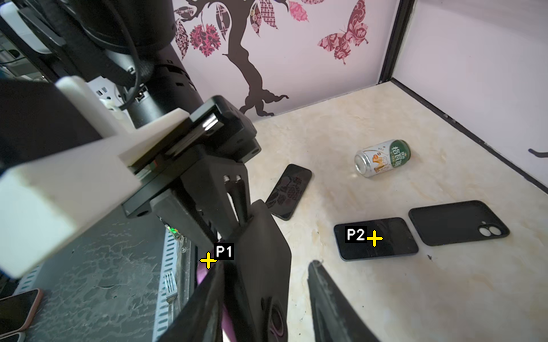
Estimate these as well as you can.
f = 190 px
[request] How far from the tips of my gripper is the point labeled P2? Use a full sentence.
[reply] Measured from the fingertips, the point labeled P2 is 0.385 m away.
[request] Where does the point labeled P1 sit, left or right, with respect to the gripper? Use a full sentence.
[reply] To reach the point labeled P1, the hand has to go left.
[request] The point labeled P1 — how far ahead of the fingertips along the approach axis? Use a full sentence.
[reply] The approach-axis offset between the TCP and the point labeled P1 is 0.008 m.
